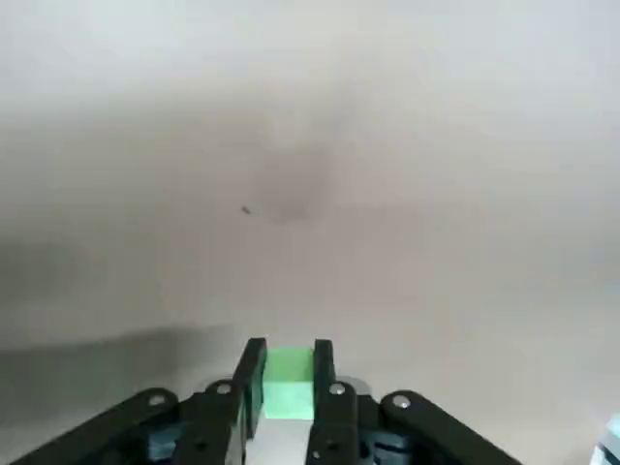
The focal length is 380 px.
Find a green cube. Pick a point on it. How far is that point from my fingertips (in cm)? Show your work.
Where the fingertips would meet: pixel (291, 359), depth ≈ 15.6 cm
Green cube: pixel (287, 378), depth ≈ 13.9 cm
Forward = object depth − fingertip depth = 13.9 − 15.6 = -1.7 cm
Right of the fingertips ≈ -0.1 cm
Down from the fingertips ≈ 0.2 cm
Total distance = √(forward² + right² + down²) = √((-1.7)² + (-0.1)² + 0.2²) = 1.7 cm
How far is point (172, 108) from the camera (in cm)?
16.6
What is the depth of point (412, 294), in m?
0.23
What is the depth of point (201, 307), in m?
0.20
